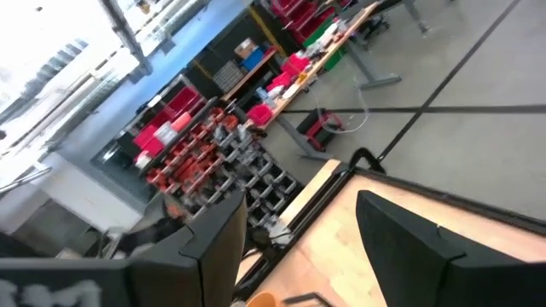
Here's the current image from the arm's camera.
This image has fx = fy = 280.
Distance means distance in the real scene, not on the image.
Input: How much distance lies between point [58, 123] and point [364, 186], point to point?
Output: Approximately 483 centimeters
Input: Range to point [382, 73]?
Output: Approximately 323 centimeters
Input: Which of point [364, 186] and point [454, 170] is the camera farther from?
Output: Point [454, 170]
Input: Find the distance between point [229, 82] and point [291, 78].
Output: Approximately 219 centimeters
Input: Which object has the greater depth, point [58, 123] or point [397, 96]?
Output: Point [58, 123]
Input: For this image, is the camera closer to point [291, 78] or not, when compared with point [229, 82]?
Output: Yes
